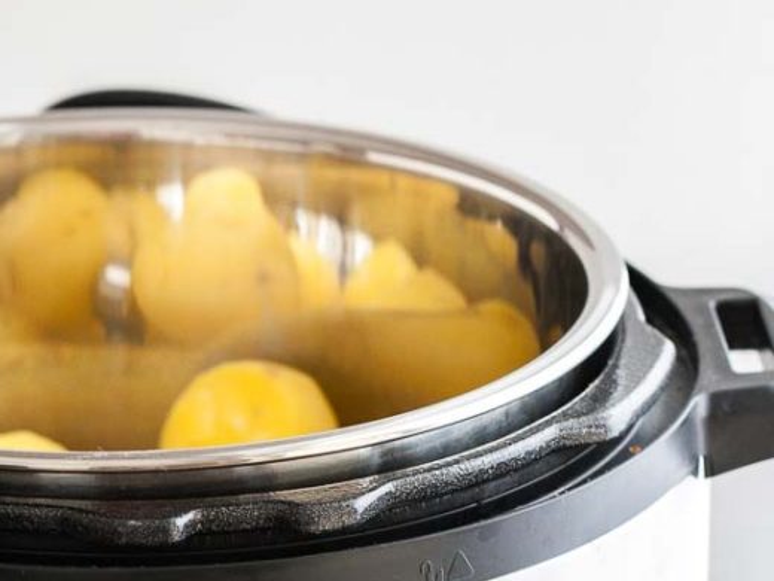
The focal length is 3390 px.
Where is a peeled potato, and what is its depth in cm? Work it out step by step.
Position in the image: (216, 262)
Edge pixels: (160, 335), (264, 201)
Span in pixels = sqrt((264 - 160)^2 + (335 - 201)^2) = 170 px
Actual span: about 5.0 cm
Depth = focal length * actual span / span in pixels = 3390 * 5.0 / 170 = 99.7 cm
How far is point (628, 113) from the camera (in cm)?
114.8
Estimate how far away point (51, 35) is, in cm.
113.1
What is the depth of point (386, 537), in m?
0.759
